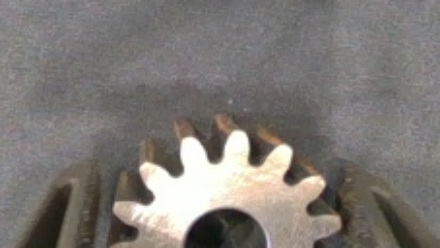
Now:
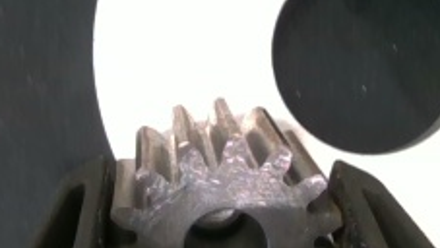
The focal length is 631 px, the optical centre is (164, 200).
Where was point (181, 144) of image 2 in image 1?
moved
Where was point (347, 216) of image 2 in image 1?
on the gripper
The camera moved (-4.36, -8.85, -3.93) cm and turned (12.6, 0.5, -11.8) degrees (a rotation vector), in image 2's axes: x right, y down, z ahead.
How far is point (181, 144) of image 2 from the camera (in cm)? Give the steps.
In image 1: it moved, so can't triangulate
Depth by eye ~ 11.1 cm
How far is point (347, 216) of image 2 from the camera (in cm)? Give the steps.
In image 1: it moves with the camera, so can't triangulate
Depth by eye ~ 10.7 cm
